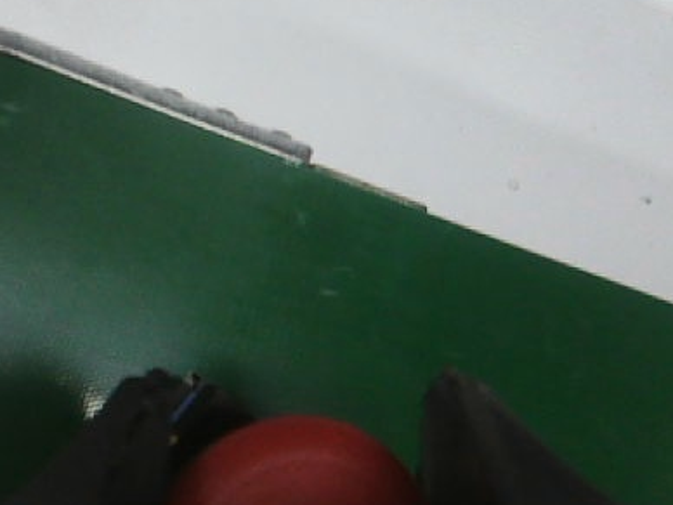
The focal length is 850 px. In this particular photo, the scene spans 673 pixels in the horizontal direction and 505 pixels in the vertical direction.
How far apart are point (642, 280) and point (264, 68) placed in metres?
0.155

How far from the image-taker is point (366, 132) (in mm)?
284

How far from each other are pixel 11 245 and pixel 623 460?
0.503ft

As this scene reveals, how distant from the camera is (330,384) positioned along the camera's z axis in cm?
19.2

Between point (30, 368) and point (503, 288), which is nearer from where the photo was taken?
point (30, 368)

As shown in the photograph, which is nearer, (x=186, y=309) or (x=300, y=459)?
(x=300, y=459)

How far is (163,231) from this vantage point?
0.605ft

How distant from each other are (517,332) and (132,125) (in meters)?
0.104

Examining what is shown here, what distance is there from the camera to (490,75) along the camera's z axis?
1.003ft

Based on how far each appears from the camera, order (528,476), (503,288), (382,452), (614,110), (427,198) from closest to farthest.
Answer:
(528,476)
(382,452)
(503,288)
(427,198)
(614,110)

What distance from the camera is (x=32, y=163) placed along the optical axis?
0.177 metres

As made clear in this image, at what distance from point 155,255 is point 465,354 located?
0.254 ft

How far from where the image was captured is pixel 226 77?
27.0 centimetres

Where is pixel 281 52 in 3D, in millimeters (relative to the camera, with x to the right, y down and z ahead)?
(-18, -66, 278)

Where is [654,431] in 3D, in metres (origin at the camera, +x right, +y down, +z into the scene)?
(0.080, 0.045, 0.220)

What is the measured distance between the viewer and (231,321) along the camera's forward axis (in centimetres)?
18.6

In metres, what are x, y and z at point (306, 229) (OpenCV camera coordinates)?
(-0.007, -0.005, 0.196)

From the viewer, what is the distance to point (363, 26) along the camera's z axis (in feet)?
0.954

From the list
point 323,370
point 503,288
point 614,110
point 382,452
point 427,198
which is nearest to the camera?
point 382,452

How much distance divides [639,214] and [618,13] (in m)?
0.079

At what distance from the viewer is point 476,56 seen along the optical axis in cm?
30.5

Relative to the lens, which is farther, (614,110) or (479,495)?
(614,110)

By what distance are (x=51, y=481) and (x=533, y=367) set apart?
14.5 centimetres
